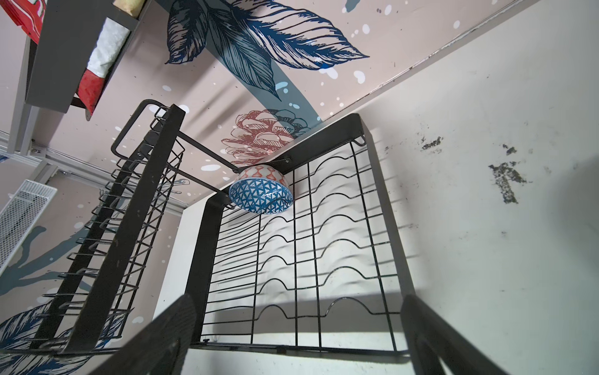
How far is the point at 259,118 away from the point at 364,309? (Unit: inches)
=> Approximately 16.6 inches.
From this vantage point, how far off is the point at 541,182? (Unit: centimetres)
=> Approximately 21.4 centimetres.
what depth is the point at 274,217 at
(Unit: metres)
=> Approximately 0.410 metres.
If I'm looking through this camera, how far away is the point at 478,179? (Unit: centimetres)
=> Approximately 24.8 centimetres.
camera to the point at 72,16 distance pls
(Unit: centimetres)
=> Approximately 19.6 centimetres.
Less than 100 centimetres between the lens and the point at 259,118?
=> Yes.
